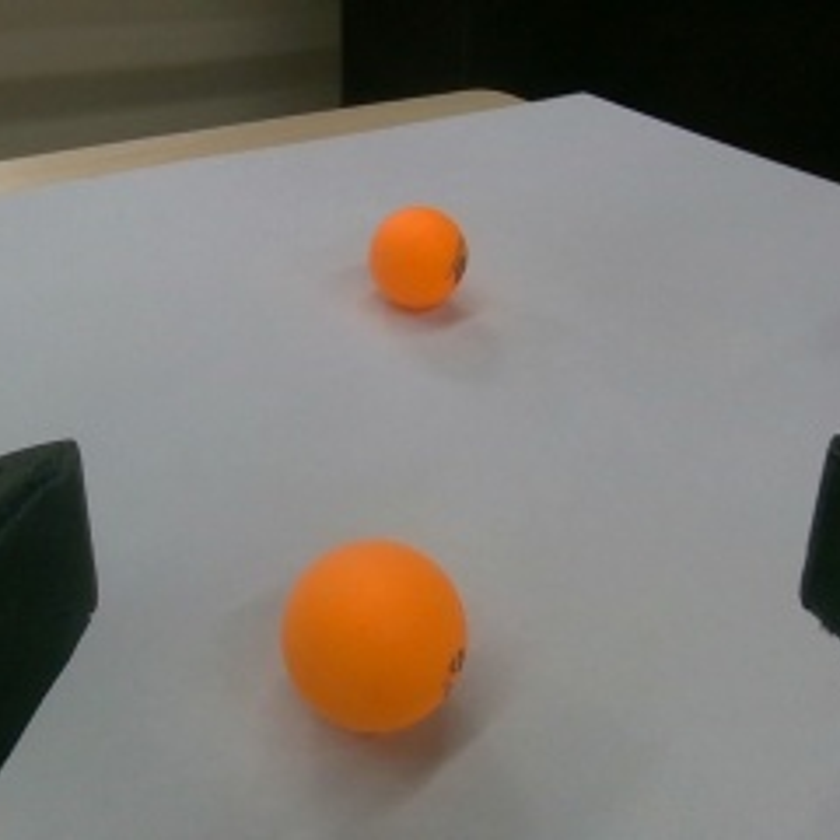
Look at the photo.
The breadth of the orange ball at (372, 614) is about 3.7 cm.
